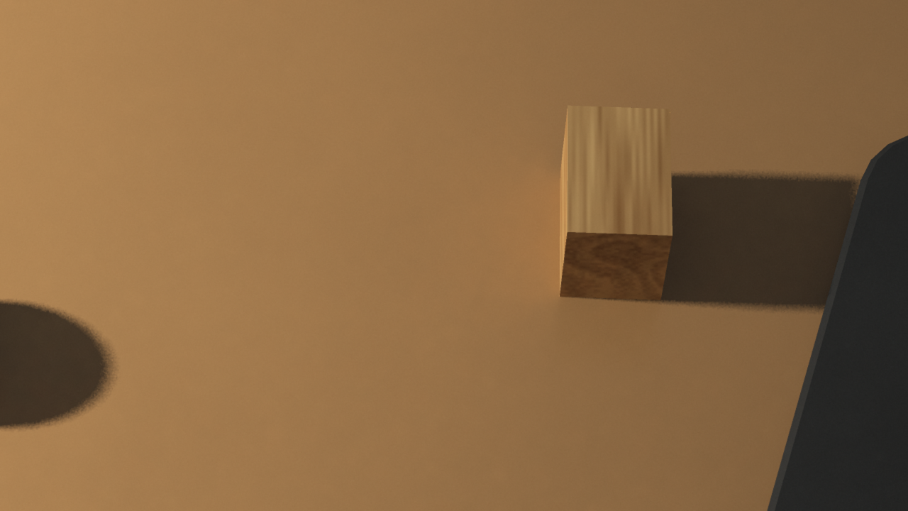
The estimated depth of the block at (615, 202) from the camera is 77.4 centimeters.
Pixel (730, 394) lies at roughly 78.5 centimeters from the camera.
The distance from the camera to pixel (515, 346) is 79.1 centimeters.
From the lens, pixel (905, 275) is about 79.6 centimeters away.
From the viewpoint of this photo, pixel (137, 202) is 81.3 centimeters away.
